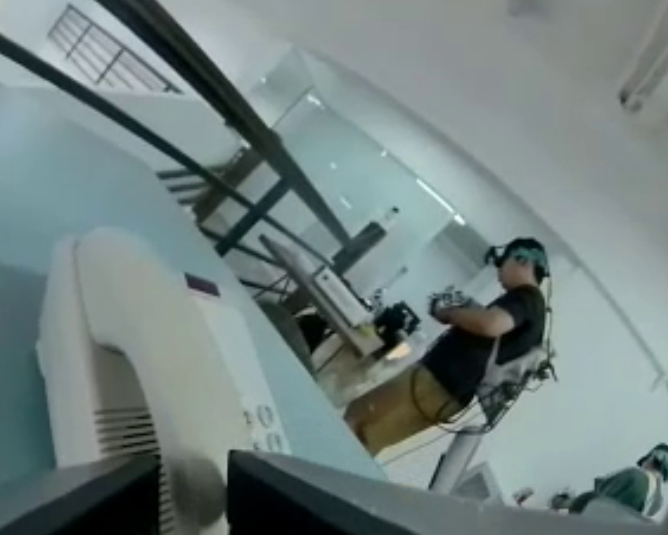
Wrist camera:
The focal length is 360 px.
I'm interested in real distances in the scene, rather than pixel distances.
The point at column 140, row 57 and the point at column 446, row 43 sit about 3.9 metres from each other.
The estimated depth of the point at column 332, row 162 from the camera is 5.1 metres.
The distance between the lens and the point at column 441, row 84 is 3.0 metres.
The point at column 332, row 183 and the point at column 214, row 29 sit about 2.6 metres from each other.
